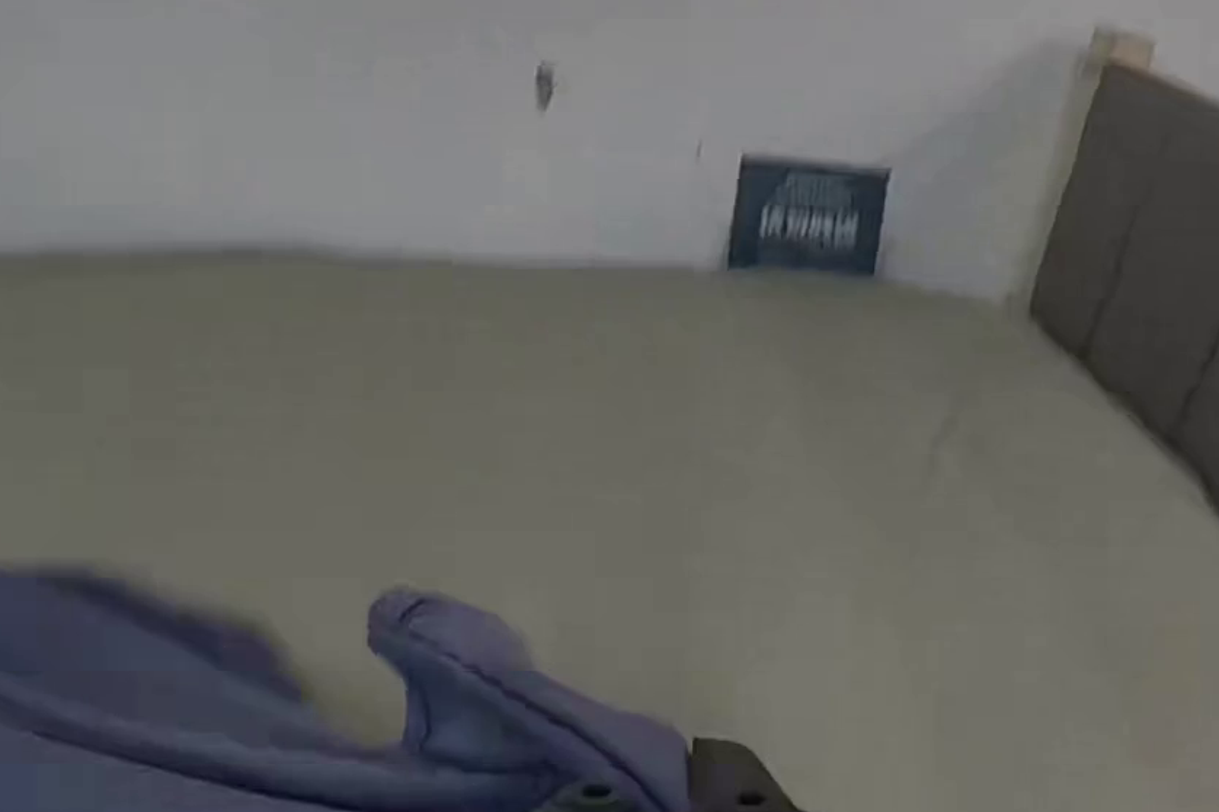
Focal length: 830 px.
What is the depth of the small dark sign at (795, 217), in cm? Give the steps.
Actual size ≈ 17.3 cm
Endpoints: (734, 212), (880, 225)
Size in the image = √((880 - 734)² + (225 - 212)²) = 147 px
Distance from the camera = focal length · actual size / size in the image = 830 · 17.3 / 147 = 97.7 cm
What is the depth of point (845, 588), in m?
0.495
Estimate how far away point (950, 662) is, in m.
0.448
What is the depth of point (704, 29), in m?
0.799
